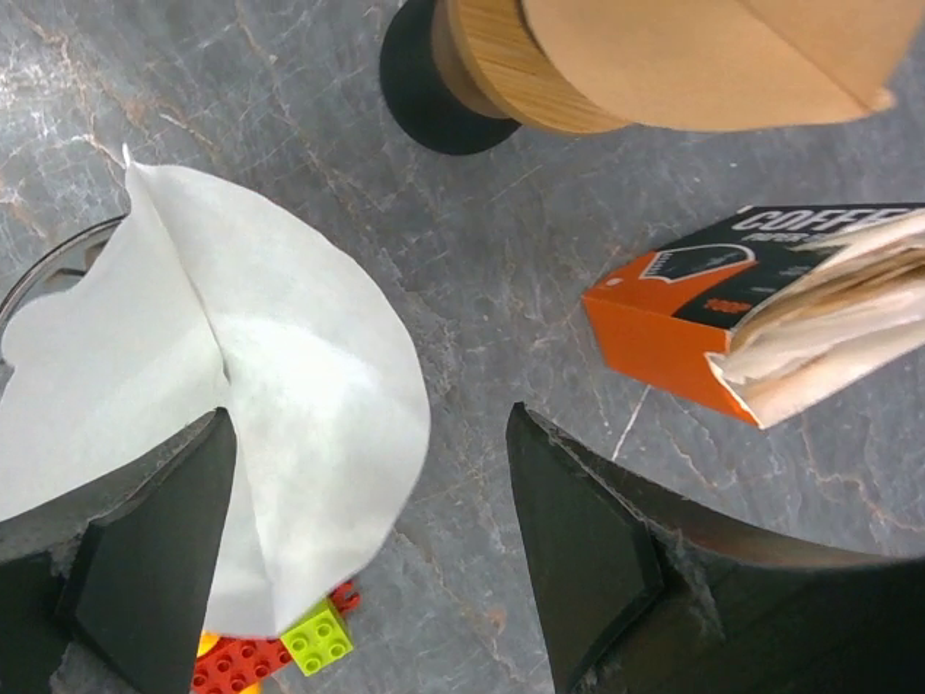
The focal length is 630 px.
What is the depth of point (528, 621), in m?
0.438
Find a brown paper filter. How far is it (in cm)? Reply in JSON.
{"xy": [686, 64], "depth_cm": 16.5}
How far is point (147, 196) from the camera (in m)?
0.134
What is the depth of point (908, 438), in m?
0.474
